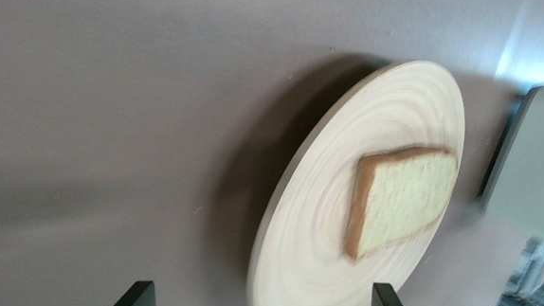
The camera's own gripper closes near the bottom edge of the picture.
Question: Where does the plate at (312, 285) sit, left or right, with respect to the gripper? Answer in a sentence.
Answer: To grasp the plate at (312, 285), the jaws have to slide right.

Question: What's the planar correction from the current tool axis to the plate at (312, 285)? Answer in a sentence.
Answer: To center the plate at (312, 285) on the tool axis, the gripper moves 3.5 cm to the right and 7.0 cm down.

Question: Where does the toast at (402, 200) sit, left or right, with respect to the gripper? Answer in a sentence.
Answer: To grasp the toast at (402, 200), the jaws have to slide right.

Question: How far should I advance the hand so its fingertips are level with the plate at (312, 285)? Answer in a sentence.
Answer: The forward distance from the fingertips along the tool axis to the plate at (312, 285) is 18.2 cm.

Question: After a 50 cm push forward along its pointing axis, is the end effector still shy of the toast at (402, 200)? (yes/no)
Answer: no

